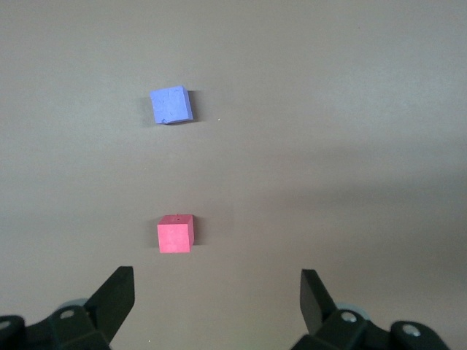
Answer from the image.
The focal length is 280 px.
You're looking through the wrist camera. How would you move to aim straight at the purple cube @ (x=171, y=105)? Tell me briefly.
Shift it 10.6 cm left and 16.2 cm up.
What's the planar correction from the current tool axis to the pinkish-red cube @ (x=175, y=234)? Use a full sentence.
It's 10.7 cm left and 8.0 cm down in the gripper's frame.
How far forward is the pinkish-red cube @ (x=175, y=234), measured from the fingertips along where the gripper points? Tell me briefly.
About 37.8 cm along the axis.
